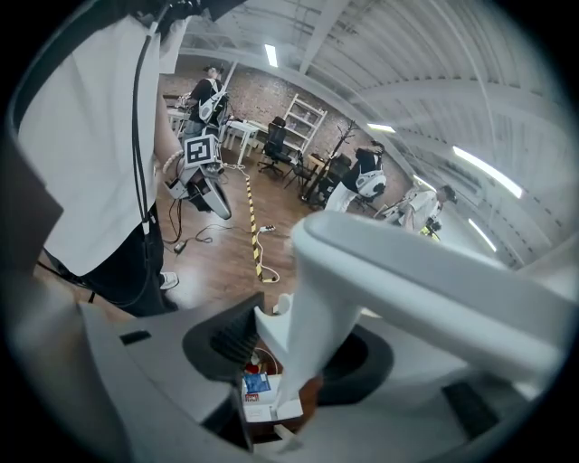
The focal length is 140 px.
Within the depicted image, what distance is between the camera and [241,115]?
3473 mm

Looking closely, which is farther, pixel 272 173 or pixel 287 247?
pixel 272 173

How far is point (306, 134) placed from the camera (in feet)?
12.92

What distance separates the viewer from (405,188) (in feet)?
15.00

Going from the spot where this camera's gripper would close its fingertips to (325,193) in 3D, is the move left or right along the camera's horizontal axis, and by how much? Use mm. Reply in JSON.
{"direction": "right", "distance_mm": 743}

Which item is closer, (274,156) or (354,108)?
(274,156)

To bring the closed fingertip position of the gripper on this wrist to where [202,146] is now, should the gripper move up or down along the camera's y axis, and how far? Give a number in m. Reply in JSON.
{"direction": "up", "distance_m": 0.234}

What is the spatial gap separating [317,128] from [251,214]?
4116mm

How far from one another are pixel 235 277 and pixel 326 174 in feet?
8.11

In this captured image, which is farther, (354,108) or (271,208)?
(354,108)

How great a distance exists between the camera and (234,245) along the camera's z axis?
52.18 inches

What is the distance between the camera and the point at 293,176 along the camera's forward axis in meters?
3.55

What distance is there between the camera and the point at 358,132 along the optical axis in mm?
3844

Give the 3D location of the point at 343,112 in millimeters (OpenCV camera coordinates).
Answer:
(1831, -3891, 3514)

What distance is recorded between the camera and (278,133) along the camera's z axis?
2.86 metres

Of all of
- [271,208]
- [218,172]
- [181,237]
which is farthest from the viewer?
[271,208]

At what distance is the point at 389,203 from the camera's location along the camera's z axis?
4939mm

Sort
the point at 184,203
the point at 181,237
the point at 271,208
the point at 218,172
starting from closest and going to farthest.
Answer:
the point at 218,172 < the point at 181,237 < the point at 184,203 < the point at 271,208

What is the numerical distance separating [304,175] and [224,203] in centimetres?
293.0

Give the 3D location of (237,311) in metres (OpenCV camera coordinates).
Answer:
(-0.032, 0.051, 0.075)

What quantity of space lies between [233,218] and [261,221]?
0.35m

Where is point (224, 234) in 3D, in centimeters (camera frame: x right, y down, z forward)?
(-66.9, 5.5, 136.0)

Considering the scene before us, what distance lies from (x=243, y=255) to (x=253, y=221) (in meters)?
0.55

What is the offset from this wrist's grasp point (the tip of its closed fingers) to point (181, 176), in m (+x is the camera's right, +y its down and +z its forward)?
(-0.229, -0.170, 0.138)

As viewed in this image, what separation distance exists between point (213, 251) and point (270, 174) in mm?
2477

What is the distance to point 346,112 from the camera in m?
3.50

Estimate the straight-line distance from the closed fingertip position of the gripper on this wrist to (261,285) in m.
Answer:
1.16
